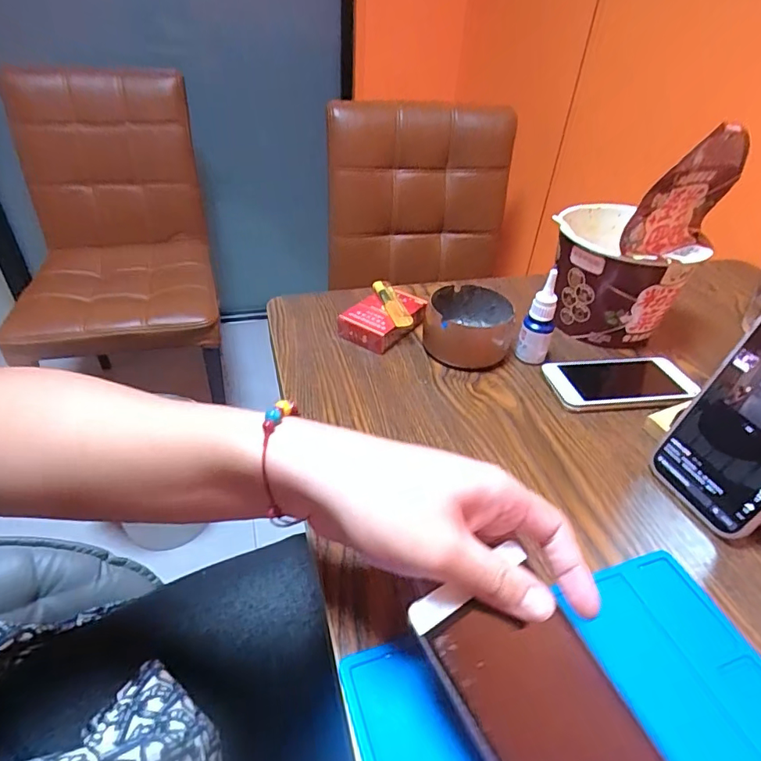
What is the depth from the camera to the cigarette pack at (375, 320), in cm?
52.6
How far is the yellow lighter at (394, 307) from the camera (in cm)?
51.9
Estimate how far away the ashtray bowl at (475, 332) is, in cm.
50.3
